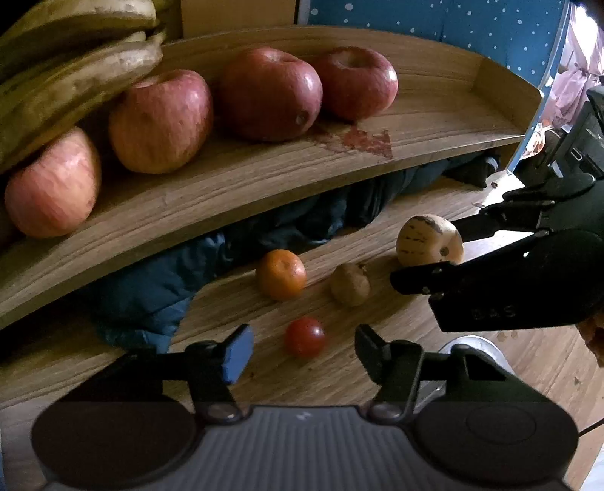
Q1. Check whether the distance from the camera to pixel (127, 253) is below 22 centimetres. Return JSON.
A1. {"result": true}

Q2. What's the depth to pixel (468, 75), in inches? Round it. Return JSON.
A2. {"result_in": 10}

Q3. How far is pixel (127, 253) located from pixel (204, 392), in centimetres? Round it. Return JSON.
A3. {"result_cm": 9}

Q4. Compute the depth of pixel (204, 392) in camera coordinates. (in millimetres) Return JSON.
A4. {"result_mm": 68}

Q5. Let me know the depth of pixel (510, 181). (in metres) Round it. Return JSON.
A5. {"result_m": 0.29}

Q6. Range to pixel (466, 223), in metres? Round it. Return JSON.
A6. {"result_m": 0.17}

